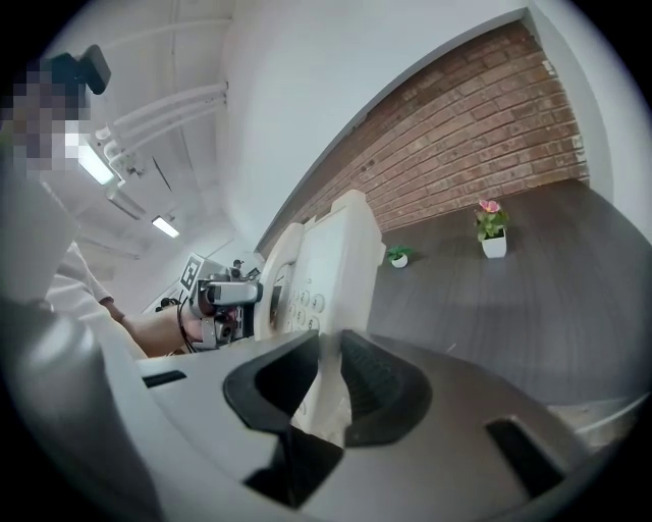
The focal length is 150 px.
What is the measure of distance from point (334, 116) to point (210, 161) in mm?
2795

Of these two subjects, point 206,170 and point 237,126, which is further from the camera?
point 206,170

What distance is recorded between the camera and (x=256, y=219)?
2.466 metres

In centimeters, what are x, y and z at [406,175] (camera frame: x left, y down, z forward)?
(-42.5, -44.6, 74.4)

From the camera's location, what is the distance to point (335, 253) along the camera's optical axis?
13.0 centimetres

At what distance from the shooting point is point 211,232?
368.6cm

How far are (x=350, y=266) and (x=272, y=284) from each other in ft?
0.372

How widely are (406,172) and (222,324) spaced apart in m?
0.975

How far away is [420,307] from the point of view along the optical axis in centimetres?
37.9

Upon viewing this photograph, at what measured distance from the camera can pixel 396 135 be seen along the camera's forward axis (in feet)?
2.088

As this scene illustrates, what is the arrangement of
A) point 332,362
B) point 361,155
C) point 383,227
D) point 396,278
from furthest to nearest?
point 383,227, point 361,155, point 396,278, point 332,362

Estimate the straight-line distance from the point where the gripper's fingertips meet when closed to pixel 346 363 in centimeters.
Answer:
3.2

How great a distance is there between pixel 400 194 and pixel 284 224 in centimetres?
168.8

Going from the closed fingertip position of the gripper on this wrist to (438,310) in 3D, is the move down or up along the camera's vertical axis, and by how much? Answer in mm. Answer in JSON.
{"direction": "down", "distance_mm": 84}

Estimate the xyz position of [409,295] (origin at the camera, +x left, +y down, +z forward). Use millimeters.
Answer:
(-248, 122, 446)

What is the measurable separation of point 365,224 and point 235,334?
27.3 centimetres

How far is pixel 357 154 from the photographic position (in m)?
0.853

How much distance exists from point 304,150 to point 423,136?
73.8cm

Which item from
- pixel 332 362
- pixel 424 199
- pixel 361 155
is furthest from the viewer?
pixel 361 155

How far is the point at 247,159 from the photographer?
4.847ft

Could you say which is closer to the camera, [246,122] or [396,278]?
[396,278]

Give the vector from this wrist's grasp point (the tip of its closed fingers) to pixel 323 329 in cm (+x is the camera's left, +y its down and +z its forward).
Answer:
(-0.2, 0.4, 0.7)

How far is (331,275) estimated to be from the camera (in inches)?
4.94

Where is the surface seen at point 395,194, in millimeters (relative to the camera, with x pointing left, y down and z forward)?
(-399, -379, 858)

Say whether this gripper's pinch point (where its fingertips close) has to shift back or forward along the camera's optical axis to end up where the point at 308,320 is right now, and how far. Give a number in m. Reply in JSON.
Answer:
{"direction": "forward", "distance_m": 0.025}

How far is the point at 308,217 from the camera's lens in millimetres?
1574

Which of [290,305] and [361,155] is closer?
[290,305]
